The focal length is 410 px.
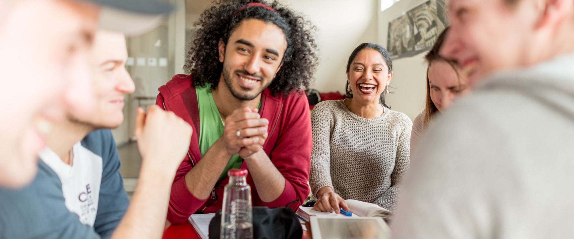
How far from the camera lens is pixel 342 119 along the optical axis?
1.83m

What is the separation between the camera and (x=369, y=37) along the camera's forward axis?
156 inches

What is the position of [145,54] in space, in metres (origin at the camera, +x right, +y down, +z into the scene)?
(-1.25, -0.58, 3.62)

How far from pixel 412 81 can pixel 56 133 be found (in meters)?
2.82

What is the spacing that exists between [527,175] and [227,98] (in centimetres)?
111

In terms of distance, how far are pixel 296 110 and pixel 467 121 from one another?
3.47ft

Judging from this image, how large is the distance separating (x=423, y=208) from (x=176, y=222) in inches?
34.3

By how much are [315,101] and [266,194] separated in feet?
8.18

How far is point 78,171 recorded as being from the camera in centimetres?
66

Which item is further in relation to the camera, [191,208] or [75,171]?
[191,208]

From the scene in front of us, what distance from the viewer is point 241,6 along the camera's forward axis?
1.47 m

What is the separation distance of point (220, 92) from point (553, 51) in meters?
1.10

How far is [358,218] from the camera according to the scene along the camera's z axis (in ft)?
3.28

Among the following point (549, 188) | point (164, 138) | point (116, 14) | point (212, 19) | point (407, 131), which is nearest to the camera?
point (116, 14)

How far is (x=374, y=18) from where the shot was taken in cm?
398

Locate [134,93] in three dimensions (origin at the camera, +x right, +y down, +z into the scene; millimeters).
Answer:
(-1354, -231, 3633)

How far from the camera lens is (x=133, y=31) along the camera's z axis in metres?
0.33

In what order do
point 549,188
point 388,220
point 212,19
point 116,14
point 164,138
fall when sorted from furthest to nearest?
point 212,19, point 388,220, point 164,138, point 549,188, point 116,14

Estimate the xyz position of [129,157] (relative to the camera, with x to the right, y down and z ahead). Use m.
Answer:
(-1.35, 0.33, 3.51)

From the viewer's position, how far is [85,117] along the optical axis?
379 millimetres

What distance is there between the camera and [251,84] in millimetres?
1326

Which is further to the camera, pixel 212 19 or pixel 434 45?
pixel 212 19

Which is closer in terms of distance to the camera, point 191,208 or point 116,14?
point 116,14
